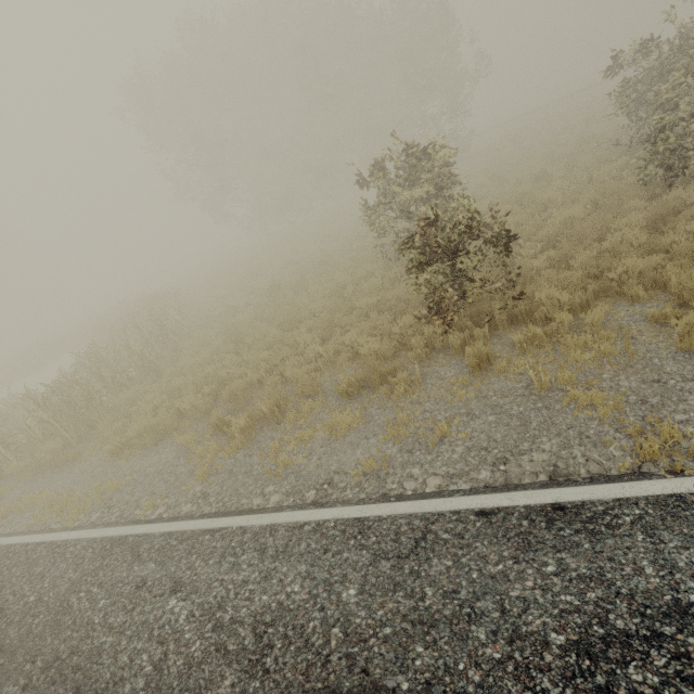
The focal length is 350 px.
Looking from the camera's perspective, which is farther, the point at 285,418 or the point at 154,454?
the point at 154,454

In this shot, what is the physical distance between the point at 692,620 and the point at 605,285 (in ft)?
17.8

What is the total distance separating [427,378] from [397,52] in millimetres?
33139

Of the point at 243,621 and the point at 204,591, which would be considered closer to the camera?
the point at 243,621

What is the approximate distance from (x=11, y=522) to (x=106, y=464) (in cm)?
212

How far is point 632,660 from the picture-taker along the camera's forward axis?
228cm

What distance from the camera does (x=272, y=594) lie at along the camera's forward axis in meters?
3.66

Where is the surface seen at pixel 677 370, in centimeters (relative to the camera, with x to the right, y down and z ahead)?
(406, 29, 426)

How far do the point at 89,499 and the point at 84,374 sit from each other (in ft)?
21.5

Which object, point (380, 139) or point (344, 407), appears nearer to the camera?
point (344, 407)

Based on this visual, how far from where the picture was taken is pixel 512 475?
155 inches

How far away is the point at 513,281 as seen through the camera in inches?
295

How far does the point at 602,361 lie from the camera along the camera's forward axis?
15.9 feet

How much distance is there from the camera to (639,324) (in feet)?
17.0

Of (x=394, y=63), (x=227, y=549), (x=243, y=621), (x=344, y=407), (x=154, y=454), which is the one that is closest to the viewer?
(x=243, y=621)

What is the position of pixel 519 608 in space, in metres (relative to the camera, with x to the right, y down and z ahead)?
(1.37, 2.07, 2.75)

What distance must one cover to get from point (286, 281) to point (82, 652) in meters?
14.1

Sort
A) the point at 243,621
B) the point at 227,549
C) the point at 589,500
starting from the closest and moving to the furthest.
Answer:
the point at 589,500, the point at 243,621, the point at 227,549

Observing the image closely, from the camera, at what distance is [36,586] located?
5.25 m

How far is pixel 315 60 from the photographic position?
2698cm

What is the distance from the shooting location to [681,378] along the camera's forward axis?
4.14m

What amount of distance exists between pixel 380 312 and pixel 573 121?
22.5m

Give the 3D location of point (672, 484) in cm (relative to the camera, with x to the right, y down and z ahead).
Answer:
(292, 123, 311)
